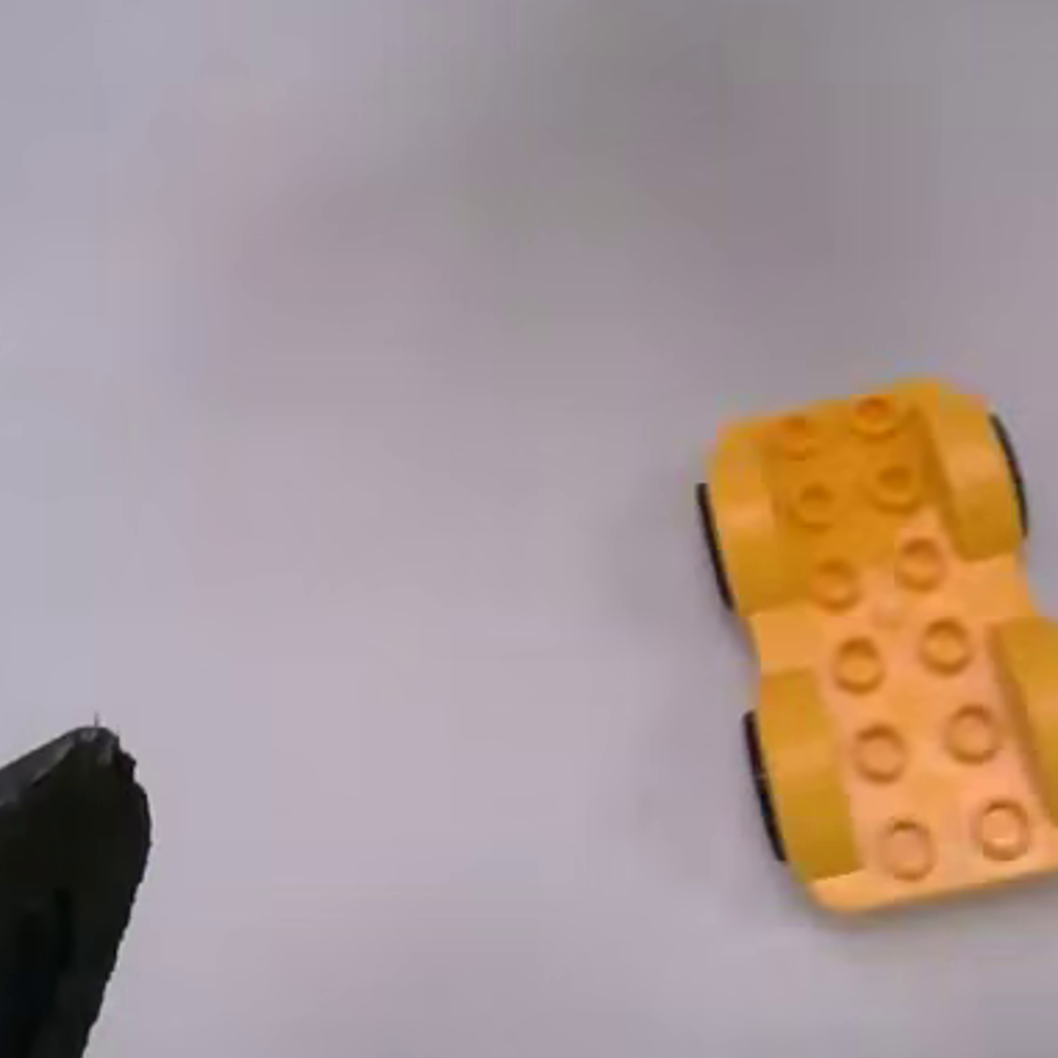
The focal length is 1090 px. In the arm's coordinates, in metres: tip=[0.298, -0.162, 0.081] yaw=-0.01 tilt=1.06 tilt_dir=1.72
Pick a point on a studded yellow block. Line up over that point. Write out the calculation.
Studded yellow block: pixel (934, 728)
Where the gripper would land: (832, 952)
Error right in the image: about 0.023 m
Error up in the image: about 0.032 m
Image right, in the arm's axes = (cos(yaw), sin(yaw)) = (cos(-0.01), sin(-0.01)) = (1.000, -0.010)
Image up, in the arm's axes = (-sin(yaw), cos(yaw)) = (0.010, 1.000)
Move = error right * image right + error up * image up = 0.023 * (1.000, -0.010) + 0.032 * (0.010, 1.000) = (0.023, 0.032) m
New position = tip + move = (0.298, -0.162) + (0.023, 0.032) = (0.321, -0.130) m
Distance to move = sqrt(0.023^2 + 0.032^2) = 0.039 m
Already lined up (within 0.02 m)? 0.039 >= 0.02, so no
